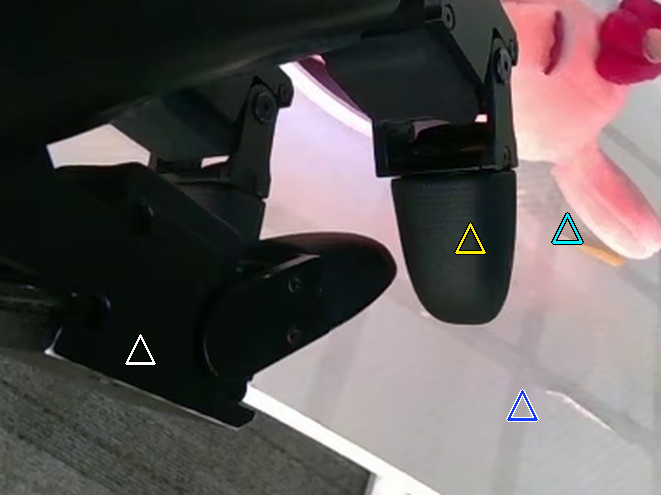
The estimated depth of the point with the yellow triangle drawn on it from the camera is 14.3 centimetres.
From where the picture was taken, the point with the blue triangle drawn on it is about 30.3 centimetres away.
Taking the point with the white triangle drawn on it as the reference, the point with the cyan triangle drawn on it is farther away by 27.4 centimetres.
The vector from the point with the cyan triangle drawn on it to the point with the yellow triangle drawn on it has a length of 24.3 centimetres.
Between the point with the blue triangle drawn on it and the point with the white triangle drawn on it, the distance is 24.6 centimetres.
